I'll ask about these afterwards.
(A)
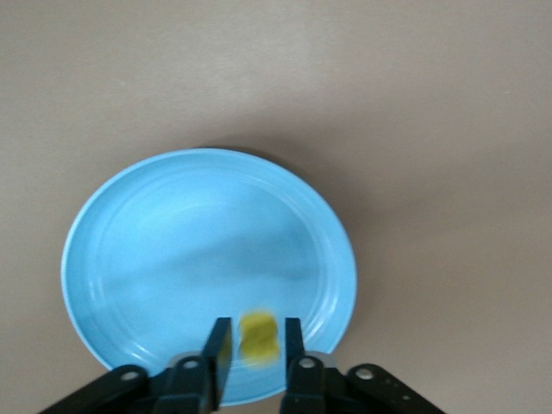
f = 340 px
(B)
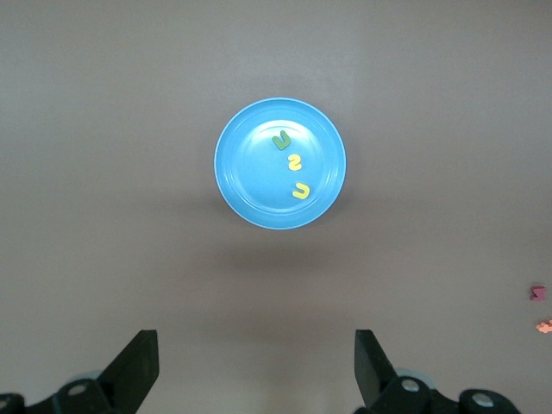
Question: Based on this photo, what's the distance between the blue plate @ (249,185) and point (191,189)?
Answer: 9.3 centimetres

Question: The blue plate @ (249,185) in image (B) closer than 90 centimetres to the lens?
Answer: yes

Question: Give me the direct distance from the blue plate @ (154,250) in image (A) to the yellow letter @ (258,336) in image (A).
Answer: It comes to 9.3 centimetres.

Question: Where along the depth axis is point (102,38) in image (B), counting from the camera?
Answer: It's about 48.1 centimetres away.

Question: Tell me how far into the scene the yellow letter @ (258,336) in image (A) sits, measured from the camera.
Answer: I'd say 22.0 centimetres.

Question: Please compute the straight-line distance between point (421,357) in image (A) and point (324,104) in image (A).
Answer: Around 22.4 centimetres, point to point.

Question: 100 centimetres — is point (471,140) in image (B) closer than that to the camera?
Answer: yes

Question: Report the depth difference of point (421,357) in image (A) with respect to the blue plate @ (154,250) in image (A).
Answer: Roughly 4.9 centimetres.

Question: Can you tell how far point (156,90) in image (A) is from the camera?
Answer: About 20.7 centimetres.

